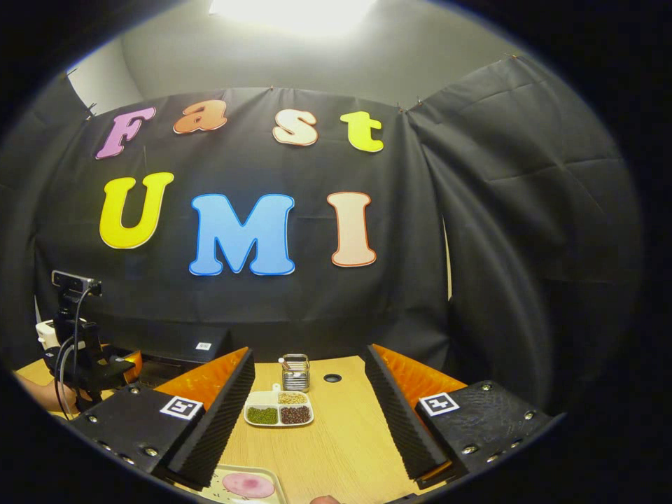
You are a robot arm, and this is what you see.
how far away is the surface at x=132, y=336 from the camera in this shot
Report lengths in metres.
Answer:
About 0.319 metres.
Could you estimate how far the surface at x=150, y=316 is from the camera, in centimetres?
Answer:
About 52.2 centimetres.
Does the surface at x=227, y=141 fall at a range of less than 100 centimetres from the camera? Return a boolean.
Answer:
True
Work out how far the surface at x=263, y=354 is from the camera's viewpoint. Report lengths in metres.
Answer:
About 0.626 metres.
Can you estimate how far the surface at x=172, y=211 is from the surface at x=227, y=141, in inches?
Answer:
About 13.7 inches.
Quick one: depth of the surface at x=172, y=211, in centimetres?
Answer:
About 57.2 centimetres.
